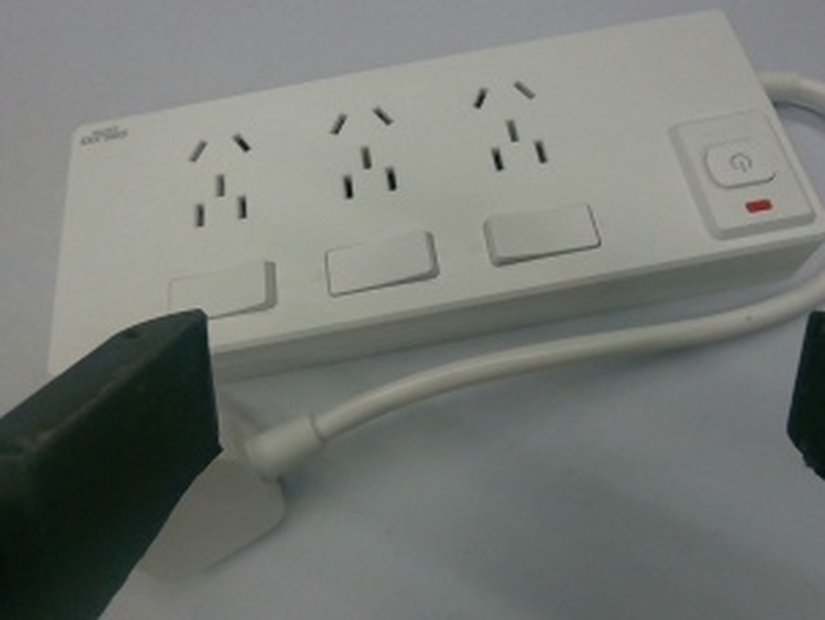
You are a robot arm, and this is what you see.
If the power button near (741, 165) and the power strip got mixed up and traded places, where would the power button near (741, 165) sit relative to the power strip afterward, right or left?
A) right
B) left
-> B) left
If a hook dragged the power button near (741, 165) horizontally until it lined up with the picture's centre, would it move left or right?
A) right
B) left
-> B) left
